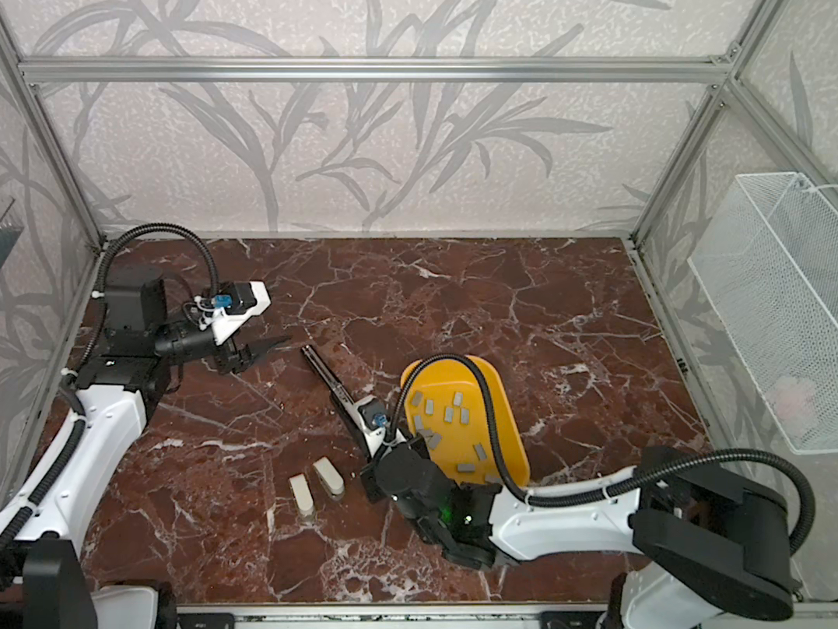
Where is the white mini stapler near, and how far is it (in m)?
(299, 484), 0.866 m
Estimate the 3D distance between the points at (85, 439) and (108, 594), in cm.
18.2
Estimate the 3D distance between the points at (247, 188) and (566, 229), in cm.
71.3
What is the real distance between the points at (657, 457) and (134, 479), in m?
0.743
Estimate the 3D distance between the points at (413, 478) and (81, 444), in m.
0.342
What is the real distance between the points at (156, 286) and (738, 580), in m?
0.594
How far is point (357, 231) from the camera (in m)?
1.270
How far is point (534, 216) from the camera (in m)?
1.257
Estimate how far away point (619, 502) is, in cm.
49.7
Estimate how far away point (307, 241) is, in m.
1.229
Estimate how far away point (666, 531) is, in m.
0.450
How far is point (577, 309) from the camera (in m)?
1.129
